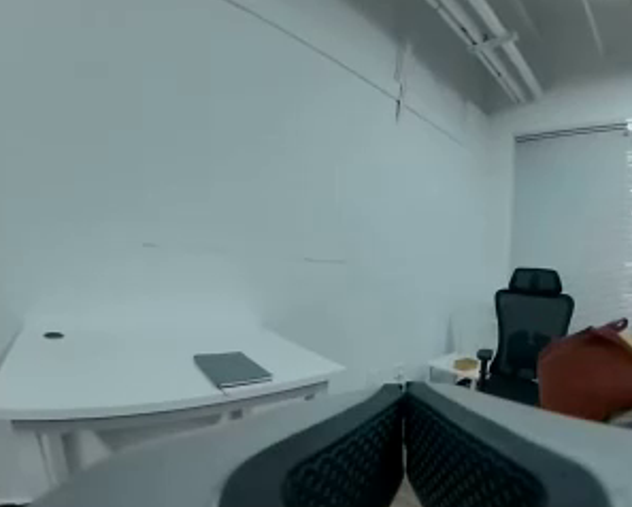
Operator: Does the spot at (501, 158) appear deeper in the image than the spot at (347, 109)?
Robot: yes
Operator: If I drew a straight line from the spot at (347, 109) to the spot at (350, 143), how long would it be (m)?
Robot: 0.2 m
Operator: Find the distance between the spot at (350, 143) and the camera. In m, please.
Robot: 1.8 m
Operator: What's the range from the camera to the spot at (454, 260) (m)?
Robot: 2.4 m
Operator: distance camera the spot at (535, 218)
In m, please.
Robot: 2.3 m
